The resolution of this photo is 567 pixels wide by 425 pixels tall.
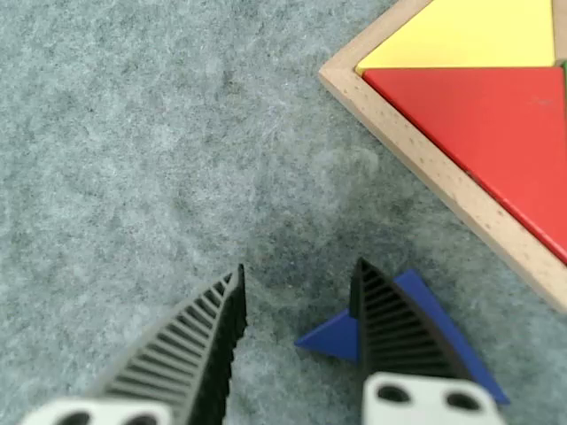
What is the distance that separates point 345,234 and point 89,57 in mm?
140

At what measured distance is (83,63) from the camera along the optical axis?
0.185 meters

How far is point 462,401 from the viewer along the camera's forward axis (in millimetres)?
71

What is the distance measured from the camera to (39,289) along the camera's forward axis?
162 millimetres

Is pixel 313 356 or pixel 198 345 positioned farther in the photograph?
pixel 313 356

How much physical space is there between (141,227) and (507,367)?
0.447 feet

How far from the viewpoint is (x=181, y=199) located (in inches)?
6.27

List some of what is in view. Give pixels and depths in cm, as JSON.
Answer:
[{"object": "tray", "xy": [416, 159], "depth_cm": 13.4}]

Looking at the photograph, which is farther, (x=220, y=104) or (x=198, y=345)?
(x=220, y=104)

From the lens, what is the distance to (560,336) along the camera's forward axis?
12.4 centimetres

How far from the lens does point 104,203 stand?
165mm

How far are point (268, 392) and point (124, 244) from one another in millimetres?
78

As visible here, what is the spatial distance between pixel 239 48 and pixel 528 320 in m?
0.144

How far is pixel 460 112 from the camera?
13.3 cm

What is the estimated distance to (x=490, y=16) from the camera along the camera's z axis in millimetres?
138

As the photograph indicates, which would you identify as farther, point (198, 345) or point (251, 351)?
point (251, 351)

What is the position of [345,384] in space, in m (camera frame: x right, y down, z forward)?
(0.024, 0.059, 0.136)

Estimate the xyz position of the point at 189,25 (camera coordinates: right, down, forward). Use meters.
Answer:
(-0.036, -0.077, 0.170)
